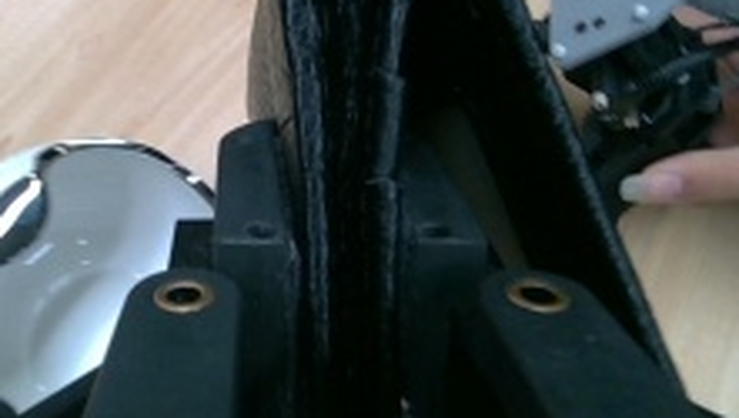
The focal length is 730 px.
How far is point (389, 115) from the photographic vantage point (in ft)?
0.29

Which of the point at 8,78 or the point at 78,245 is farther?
the point at 8,78

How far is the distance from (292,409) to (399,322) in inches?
0.61

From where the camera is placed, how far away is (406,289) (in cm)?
8.4

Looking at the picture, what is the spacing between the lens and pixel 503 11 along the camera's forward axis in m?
0.09

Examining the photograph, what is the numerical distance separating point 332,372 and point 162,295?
0.02 metres

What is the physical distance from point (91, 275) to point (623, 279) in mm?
290

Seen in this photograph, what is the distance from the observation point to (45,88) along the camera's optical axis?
15.35 inches

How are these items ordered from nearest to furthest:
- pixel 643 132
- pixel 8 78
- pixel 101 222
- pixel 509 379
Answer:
pixel 509 379, pixel 101 222, pixel 643 132, pixel 8 78

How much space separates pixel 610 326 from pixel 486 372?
0.039 ft

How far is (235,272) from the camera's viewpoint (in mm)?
79

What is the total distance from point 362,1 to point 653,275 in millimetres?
351

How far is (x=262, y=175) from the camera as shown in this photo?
0.09 m

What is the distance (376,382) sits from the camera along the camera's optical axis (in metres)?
0.08

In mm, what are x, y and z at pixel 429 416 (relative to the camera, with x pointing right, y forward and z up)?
(6, 87, -23)

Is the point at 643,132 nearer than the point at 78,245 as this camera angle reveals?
No

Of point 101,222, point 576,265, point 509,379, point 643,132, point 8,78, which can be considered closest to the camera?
point 509,379

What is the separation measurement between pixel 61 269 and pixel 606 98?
254 millimetres

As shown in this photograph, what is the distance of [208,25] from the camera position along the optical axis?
42.8 cm

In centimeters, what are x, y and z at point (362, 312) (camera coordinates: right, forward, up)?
(-0.1, 8.4, -1.2)

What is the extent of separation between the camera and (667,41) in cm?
32.1

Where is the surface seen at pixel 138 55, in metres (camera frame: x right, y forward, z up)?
(-0.137, 0.410, 0.091)
